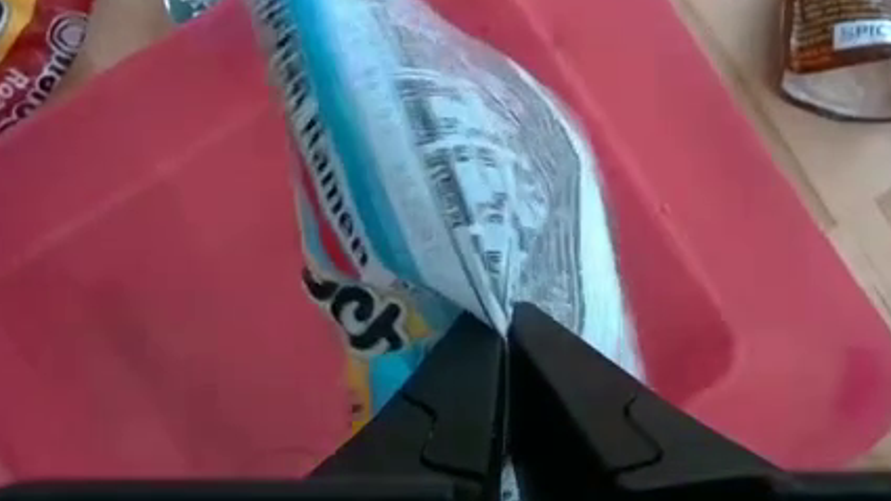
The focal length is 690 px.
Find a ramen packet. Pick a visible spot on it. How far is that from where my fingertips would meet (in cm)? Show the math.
Where the fingertips would meet: pixel (516, 342), depth ≈ 10.9 cm
Ramen packet: pixel (449, 179), depth ≈ 9.7 cm
Ahead = object depth - fingertip depth = 9.7 - 10.9 = -1.2 cm
Right of the fingertips ≈ -1.1 cm
Down from the fingertips ≈ -2.5 cm
Total distance = √(ahead² + right² + down²) = √((-1.2)² + (-1.1)² + (-2.5)²) = 3.0 cm
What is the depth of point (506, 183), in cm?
10.4
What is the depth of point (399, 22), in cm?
10.5
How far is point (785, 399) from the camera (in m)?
0.243
